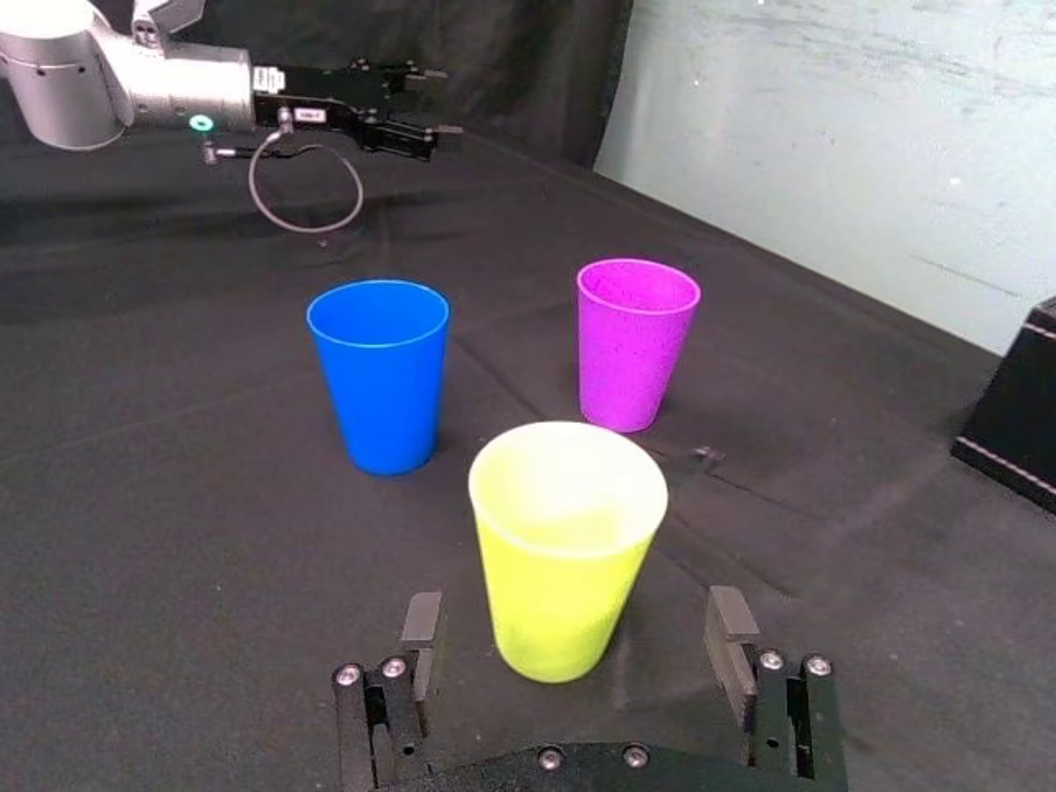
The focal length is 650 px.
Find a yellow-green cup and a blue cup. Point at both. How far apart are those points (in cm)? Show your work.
Yellow-green cup: pixel (570, 499), depth ~ 24.1 cm
Blue cup: pixel (380, 330), depth ~ 33.1 cm
Gap across the image ~ 11.7 cm
Depth gap = 33.1 - 24.1 = 9.0 cm
Straight-line distance = sqrt(gap across the image**2 + depth gap**2) = sqrt(11.7**2 + 9.0**2) = 14.8 cm
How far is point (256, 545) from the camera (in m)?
0.284
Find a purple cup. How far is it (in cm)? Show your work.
Pixel: (639, 363)
Edges: (639, 259), (639, 429)
Size in the image = 429 - 259 = 170 px
Actual size ~ 9.5 cm
Distance from the camera = focal length * actual size / size in the image = 650 * 9.5 / 170 = 36.3 cm
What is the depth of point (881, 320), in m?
0.500
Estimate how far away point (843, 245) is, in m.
0.821
